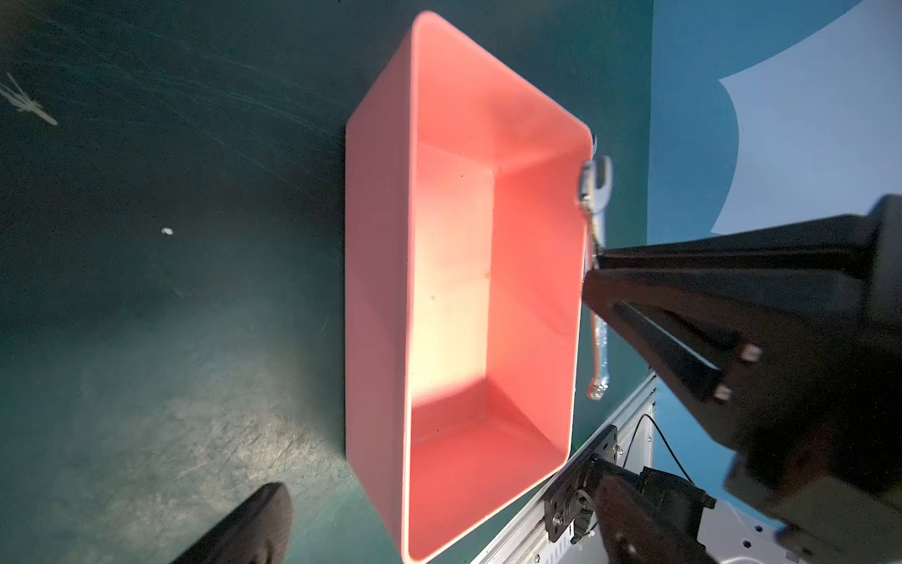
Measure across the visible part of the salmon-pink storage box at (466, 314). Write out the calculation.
Real span ≈ 23.0 cm
Opposite edges: (463, 534), (470, 39)
Apparent span = √((470 − 463)² + (534 − 39)²) = 495 px
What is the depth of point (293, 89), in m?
0.170
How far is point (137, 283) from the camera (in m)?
0.139
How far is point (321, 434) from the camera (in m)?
0.200
